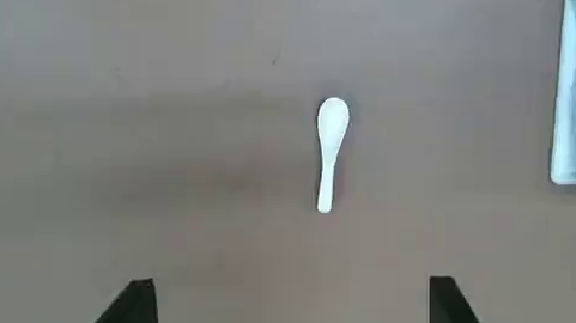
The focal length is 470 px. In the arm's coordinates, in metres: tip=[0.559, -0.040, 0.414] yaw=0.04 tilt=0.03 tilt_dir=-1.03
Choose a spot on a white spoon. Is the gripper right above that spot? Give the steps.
White spoon: at (333, 113)
Spot straight below the gripper: (311, 114)
Error right in the image ≈ 0.026 m
Error up in the image ≈ 0.005 m
Image right, in the arm's axes = (cos(yaw), sin(yaw)) = (cos(0.04), sin(0.04)) = (0.999, 0.040)
Image up, in the arm's axes = (-sin(yaw), cos(yaw)) = (-0.040, 0.999)
Move = error right × image right + error up × image up = 0.026 × (0.999, 0.040) + 0.005 × (-0.040, 0.999) = (0.026, 0.006) m
Target = tip + move = (0.559, -0.040) + (0.026, 0.006) = (0.585, -0.034) m
Distance to move = √(0.026² + 0.006²) = 0.027 m
Lined up (within 0.02 m)? 0.027 ≥ 0.02, so no
